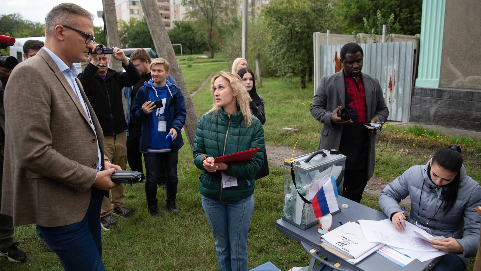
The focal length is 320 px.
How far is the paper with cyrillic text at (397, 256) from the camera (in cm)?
194.5
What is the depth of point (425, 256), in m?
1.965
